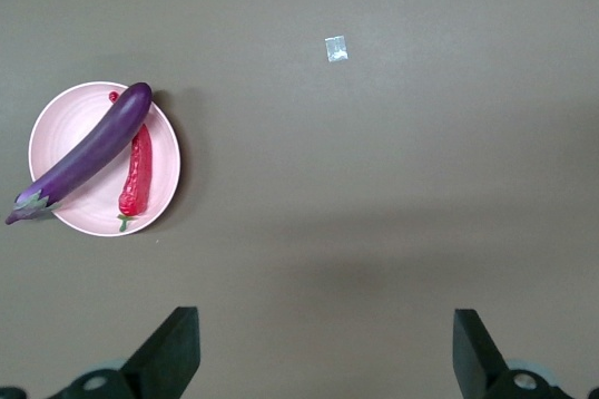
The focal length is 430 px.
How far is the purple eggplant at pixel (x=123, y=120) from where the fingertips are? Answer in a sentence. The separation between the fingertips and the purple eggplant at pixel (x=123, y=120) measures 446 mm.
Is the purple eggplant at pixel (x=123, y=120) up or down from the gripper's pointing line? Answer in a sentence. In the gripper's own frame, pointing straight at the purple eggplant at pixel (x=123, y=120) requires the gripper to move up.
